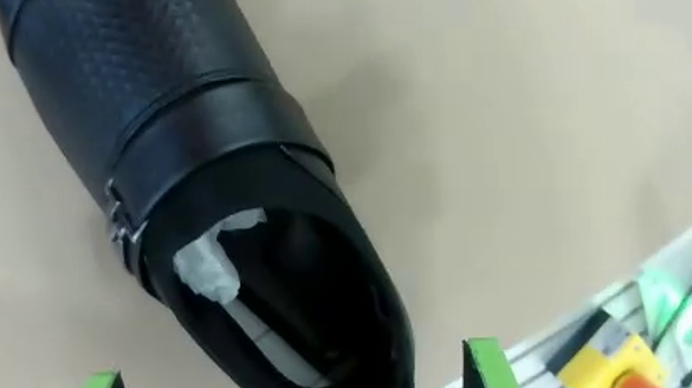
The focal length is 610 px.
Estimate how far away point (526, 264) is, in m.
0.30
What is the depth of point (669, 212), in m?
0.31
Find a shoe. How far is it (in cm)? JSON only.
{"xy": [140, 61], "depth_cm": 18.6}
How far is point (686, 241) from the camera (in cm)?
45.9
